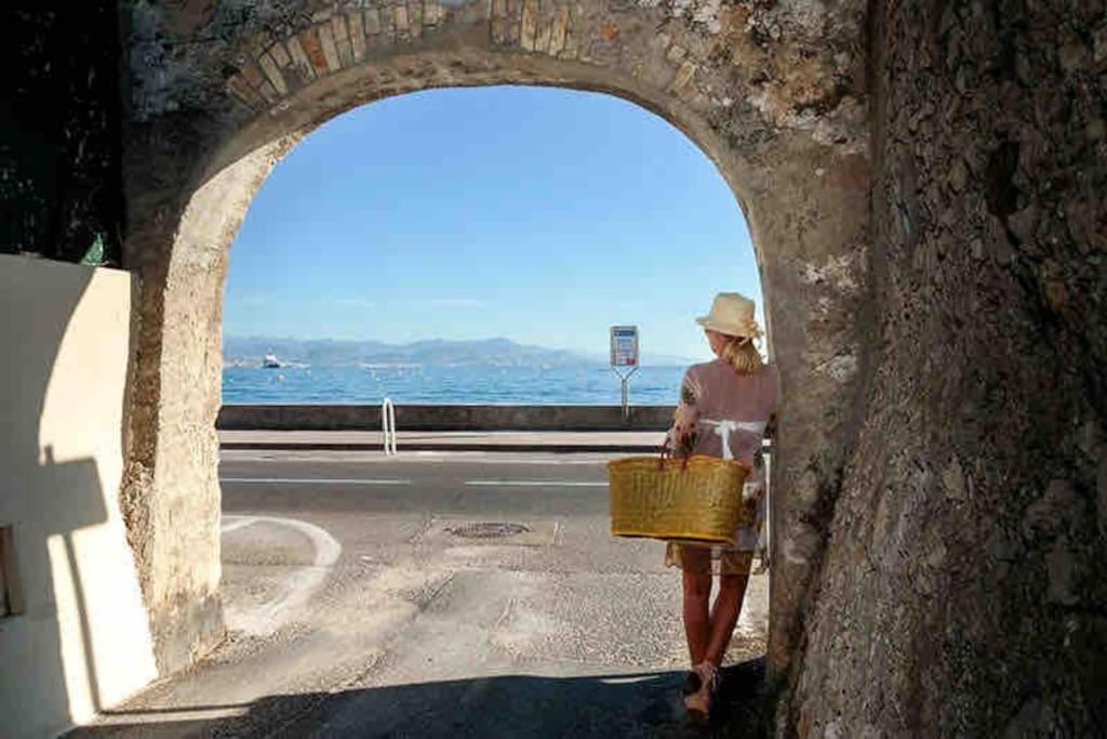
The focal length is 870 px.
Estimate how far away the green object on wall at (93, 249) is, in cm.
421.9
